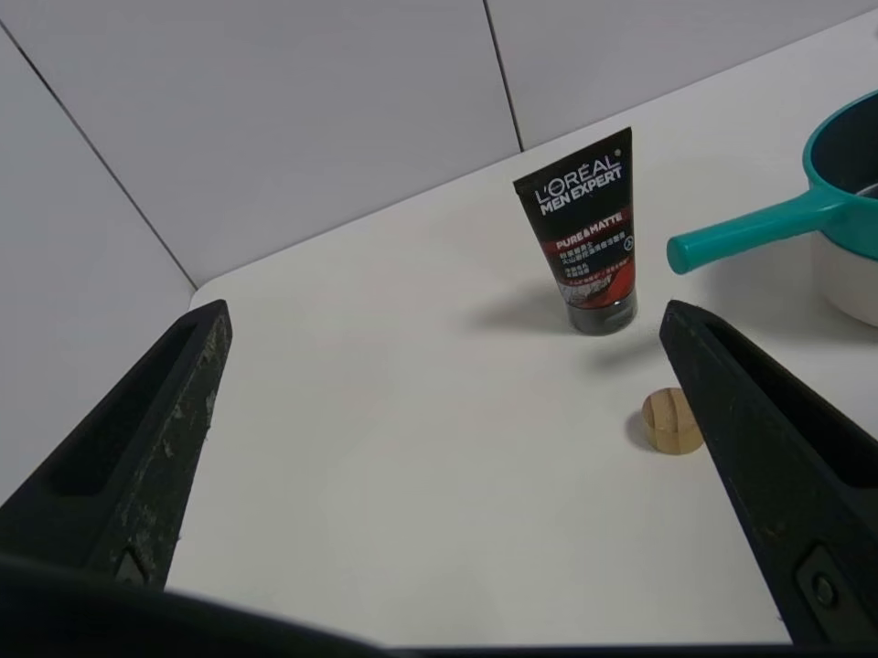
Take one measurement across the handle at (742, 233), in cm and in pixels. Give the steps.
Real size ~ 8.7 cm
Opposite edges: (668, 260), (842, 199)
Apparent size = sqrt((842 - 668)**2 + (260 - 199)**2) = 184 px
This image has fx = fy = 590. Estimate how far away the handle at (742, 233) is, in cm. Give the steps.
Distance = focal length * real size / apparent size = 590 * 8.7 / 184 = 27.9 cm
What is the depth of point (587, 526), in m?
0.314
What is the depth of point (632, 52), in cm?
58.4
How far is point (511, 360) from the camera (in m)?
0.420
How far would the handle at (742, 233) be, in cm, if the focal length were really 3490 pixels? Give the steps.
Distance = focal length * real size / apparent size = 3490 * 8.7 / 184 = 165.0 cm
